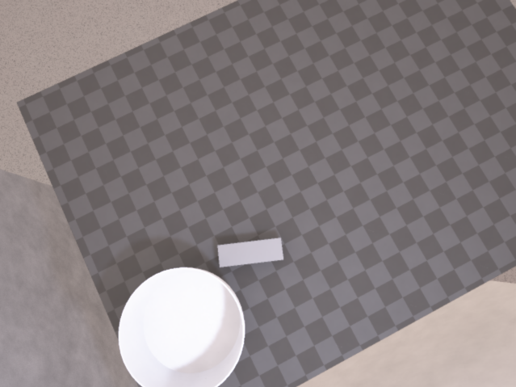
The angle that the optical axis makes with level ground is 81 deg.
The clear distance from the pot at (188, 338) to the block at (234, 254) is 0.017 metres.
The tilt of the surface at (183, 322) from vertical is 90 deg.
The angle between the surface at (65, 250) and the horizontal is 90 deg.
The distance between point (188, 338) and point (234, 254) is 0.181 metres.
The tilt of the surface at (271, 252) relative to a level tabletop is 0 deg.
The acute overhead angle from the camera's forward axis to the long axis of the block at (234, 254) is 84 deg.
